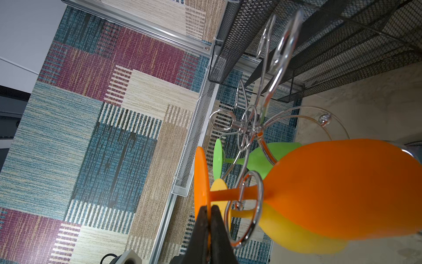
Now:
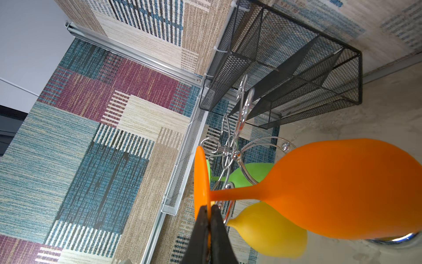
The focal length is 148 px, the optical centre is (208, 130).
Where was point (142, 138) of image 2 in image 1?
[148, 117]
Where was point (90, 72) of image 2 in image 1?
[87, 46]
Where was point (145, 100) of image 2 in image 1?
[149, 75]
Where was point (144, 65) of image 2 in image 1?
[144, 34]
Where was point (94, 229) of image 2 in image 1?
[108, 208]
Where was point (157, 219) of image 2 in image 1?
[169, 199]
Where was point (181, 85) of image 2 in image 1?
[188, 56]
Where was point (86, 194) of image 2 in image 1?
[97, 175]
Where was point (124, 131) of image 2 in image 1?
[129, 110]
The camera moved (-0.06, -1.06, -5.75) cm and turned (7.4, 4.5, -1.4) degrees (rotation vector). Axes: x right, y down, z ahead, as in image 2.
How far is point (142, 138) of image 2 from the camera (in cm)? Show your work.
Same point in image 1: (148, 117)
Lens distortion: small
Without the rotation = (148, 117) rotated by (-7.4, -4.5, 1.4) degrees = (134, 134)
Disparity in x = 134 - 142 = -8 px, too small to triangulate
Estimated depth: about 59.3 cm
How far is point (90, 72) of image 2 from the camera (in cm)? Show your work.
Same point in image 1: (87, 46)
Lens distortion: small, but non-square pixels can throw off triangulation
Estimated depth: about 58.3 cm
